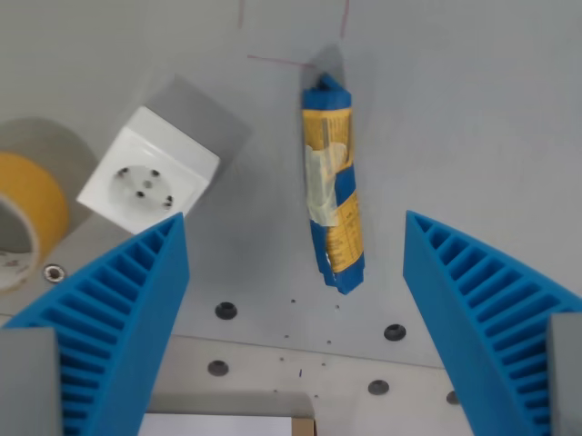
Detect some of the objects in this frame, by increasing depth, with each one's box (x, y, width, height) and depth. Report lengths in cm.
white power socket: [77, 106, 143, 127]; 35.6 cm
yellow tape roll: [0, 153, 68, 140]; 36.5 cm
blue and yellow package: [303, 74, 62, 220]; 36.6 cm
metal nut: [43, 264, 23, 19]; 43.4 cm

